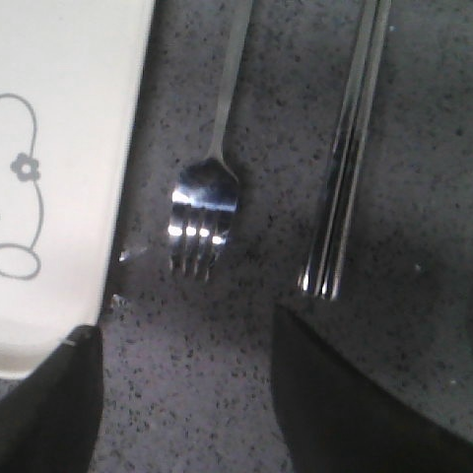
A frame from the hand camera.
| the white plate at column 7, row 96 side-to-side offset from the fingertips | left by 7 cm |
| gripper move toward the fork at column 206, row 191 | right by 1 cm, up by 2 cm, forward by 9 cm |
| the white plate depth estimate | 19 cm |
